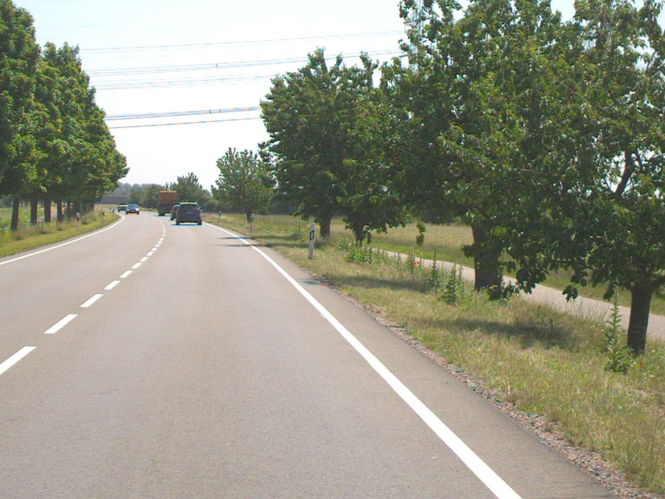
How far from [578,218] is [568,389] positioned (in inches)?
439

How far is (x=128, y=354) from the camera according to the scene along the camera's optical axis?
755 inches

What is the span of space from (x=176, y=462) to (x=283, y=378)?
5.56 metres

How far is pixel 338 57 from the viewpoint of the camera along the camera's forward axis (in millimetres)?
75797

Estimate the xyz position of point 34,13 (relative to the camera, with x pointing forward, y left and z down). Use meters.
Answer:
(67.84, 10.47, -8.21)

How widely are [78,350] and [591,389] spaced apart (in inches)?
215

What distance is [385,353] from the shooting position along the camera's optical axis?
20.0 m

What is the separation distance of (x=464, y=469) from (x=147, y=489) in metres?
1.99

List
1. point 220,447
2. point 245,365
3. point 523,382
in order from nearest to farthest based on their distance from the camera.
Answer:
point 220,447
point 523,382
point 245,365

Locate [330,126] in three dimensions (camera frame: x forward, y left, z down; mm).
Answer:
(75010, 90, -4715)

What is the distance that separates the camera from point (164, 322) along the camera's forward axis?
2446 centimetres

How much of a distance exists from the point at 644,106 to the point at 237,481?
57.8ft

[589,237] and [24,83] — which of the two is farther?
[24,83]

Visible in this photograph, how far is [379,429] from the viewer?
1331cm

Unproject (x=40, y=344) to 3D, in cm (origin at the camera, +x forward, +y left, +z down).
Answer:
(2066, 311, 100)

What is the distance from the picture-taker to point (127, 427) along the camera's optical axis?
43.1 feet

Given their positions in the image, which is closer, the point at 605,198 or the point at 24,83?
the point at 605,198

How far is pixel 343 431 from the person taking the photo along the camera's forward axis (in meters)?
13.0

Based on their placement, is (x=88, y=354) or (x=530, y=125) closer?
(x=88, y=354)

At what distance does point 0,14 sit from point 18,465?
56.0 m

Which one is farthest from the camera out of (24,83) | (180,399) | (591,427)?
(24,83)

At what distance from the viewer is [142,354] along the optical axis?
758 inches

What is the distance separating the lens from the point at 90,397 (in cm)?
1511
